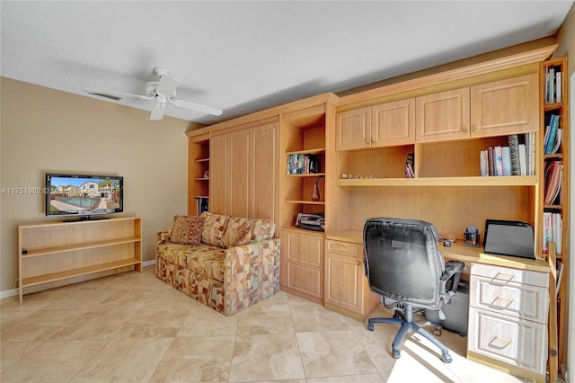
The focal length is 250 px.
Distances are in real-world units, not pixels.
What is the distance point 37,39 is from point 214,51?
1442 mm

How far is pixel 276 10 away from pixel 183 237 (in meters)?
2.98

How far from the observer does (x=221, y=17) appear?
1.80 m

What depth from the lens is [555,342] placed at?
5.40ft

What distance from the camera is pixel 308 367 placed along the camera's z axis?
1.81 meters

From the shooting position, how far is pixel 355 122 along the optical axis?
8.79ft

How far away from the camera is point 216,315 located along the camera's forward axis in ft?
8.30

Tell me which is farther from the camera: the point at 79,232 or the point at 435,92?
the point at 79,232

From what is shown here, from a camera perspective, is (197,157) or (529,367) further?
(197,157)

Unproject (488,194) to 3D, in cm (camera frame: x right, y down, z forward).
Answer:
(183, 3, 226)

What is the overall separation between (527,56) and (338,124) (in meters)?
1.56

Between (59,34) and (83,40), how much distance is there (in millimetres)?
147

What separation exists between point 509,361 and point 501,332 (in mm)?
193

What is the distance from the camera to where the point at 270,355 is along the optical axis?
193cm

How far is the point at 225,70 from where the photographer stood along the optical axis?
262cm

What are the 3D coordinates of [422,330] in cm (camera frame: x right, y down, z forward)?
(110, 113, 202)

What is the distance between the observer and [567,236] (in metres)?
1.69

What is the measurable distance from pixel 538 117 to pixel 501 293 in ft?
4.25

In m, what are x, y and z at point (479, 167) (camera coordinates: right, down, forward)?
(1.77, -0.22, 2.28)

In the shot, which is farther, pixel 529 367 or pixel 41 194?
pixel 41 194

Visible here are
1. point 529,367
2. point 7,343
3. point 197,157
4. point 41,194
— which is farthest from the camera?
point 197,157

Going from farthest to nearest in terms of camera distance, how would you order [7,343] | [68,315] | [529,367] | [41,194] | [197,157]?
[197,157] > [41,194] > [68,315] > [7,343] > [529,367]

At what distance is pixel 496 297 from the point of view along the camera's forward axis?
5.87 feet
